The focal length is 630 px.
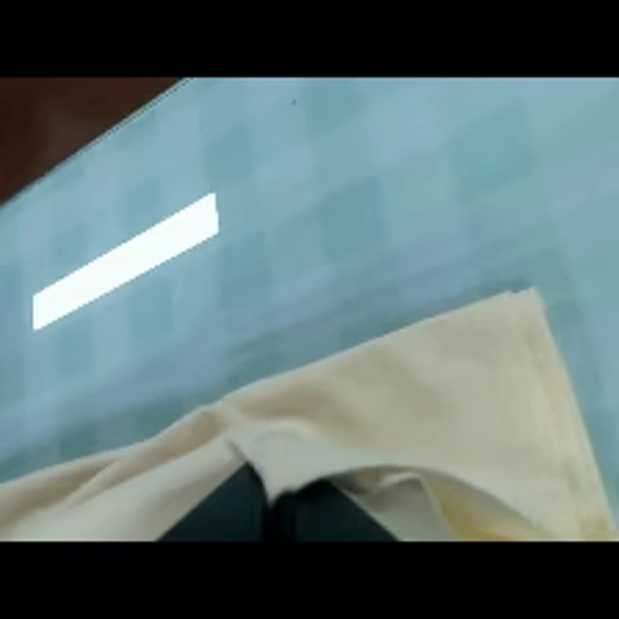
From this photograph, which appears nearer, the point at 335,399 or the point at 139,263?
the point at 335,399

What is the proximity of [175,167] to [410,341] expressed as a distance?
8.99 inches

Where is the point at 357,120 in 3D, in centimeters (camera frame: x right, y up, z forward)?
(5.3, 13.2, 37.4)

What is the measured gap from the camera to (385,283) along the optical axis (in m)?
0.341

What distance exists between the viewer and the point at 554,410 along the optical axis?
0.927 ft

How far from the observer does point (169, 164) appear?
45.6cm

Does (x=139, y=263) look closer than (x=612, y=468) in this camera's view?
No

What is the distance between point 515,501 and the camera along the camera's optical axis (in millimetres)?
281

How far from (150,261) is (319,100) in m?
0.157

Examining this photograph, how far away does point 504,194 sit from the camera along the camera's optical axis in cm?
31.4

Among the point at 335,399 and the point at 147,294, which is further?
the point at 147,294

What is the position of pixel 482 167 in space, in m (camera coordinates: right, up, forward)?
(0.109, 0.090, 0.324)

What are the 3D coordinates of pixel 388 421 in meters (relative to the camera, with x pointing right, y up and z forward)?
(0.060, -0.039, 0.316)

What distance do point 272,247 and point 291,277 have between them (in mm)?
27

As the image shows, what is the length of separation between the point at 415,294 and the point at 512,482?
0.104 meters

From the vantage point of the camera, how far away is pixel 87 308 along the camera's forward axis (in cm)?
47.5

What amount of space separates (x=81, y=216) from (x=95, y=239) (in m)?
0.028

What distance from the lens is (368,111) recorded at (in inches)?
14.58

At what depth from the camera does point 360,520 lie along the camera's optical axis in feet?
0.464

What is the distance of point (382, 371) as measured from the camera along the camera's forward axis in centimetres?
32.4

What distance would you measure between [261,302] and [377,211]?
0.288 ft
